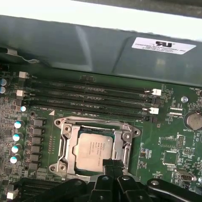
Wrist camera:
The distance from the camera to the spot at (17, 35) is 11.3 centimeters.
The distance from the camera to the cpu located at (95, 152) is 19.4 centimeters.
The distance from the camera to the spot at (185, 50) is 9.0 centimeters.
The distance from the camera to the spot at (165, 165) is 20.3 centimeters.
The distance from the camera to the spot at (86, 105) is 20.1 centimeters.
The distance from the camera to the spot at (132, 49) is 10.1 centimeters.
